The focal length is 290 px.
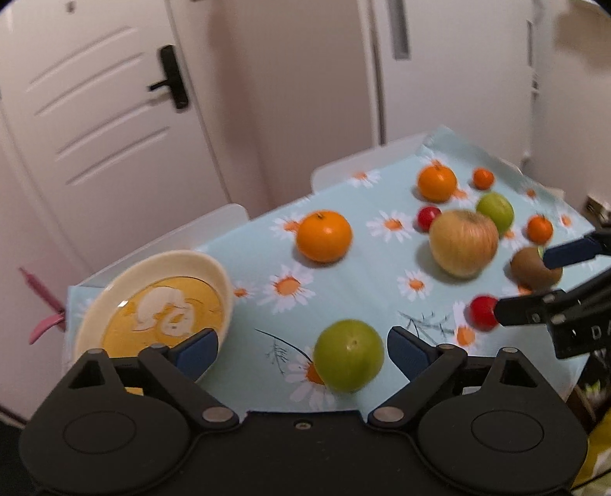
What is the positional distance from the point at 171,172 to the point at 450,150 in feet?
3.423

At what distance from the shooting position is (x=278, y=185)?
1.197 meters

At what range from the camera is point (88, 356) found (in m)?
0.074

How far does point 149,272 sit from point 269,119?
785 millimetres

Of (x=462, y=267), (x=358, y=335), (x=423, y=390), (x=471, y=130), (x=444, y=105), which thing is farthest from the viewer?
(x=471, y=130)

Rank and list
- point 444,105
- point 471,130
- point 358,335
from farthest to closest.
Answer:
point 471,130 → point 444,105 → point 358,335

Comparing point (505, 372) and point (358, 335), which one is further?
point (358, 335)

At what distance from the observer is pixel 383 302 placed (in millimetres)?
264

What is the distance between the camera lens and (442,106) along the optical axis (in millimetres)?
556

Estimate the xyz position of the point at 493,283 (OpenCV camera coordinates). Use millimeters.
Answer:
(196, 34, 255)

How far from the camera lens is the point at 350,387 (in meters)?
0.185

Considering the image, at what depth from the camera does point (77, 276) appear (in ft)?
3.388

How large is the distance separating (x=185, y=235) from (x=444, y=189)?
0.349 meters

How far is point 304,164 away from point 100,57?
88.9 centimetres

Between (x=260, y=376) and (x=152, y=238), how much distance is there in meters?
1.181

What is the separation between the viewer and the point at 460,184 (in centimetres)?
40.1

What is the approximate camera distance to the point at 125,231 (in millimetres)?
1100

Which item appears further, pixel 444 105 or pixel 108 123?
pixel 108 123

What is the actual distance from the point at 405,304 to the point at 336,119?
476 mm

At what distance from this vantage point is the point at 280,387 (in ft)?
0.709

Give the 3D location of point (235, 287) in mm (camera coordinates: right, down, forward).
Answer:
(-78, 43, 312)

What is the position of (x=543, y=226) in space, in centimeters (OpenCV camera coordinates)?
(29.5, -3.3, 26.9)

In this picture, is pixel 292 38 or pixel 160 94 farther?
pixel 160 94
